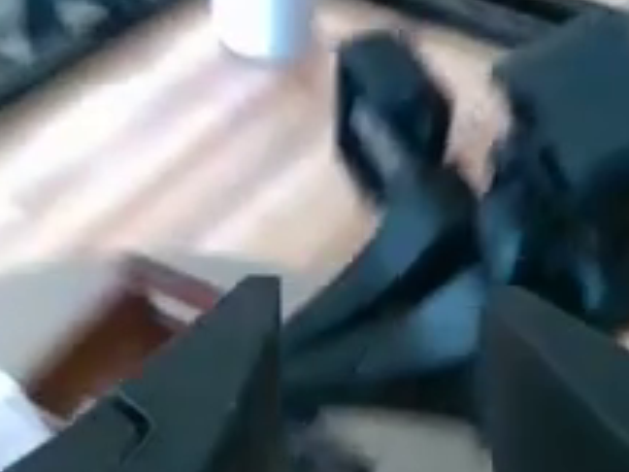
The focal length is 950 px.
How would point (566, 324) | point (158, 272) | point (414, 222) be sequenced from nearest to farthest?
point (566, 324), point (414, 222), point (158, 272)

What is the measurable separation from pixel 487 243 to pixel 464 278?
13 mm

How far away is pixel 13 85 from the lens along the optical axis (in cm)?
64.1

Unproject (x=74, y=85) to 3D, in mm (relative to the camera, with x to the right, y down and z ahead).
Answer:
(-173, -108, 672)

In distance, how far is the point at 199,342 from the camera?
8.7 cm

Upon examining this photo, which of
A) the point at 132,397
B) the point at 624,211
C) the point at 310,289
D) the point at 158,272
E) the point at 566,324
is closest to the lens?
the point at 132,397

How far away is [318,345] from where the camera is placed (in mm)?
281

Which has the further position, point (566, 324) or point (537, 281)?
point (537, 281)

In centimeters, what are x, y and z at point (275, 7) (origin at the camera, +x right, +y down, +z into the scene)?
(-2.8, -16.5, 67.1)

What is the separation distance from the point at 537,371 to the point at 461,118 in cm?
57.7

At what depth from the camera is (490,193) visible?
0.285 meters

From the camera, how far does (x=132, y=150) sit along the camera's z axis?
615 mm

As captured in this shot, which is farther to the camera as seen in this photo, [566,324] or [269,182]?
[269,182]

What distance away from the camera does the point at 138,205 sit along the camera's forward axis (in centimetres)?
57.4

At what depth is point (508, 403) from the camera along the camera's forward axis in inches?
3.80

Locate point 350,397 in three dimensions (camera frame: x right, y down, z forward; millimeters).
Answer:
(10, 46, 275)

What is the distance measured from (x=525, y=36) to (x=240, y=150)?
250mm

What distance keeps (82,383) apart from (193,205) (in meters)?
0.163

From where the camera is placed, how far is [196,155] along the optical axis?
2.002 feet

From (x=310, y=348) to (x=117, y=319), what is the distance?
19.3 centimetres

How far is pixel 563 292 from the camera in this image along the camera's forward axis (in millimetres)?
270

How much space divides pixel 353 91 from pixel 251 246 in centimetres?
23.3
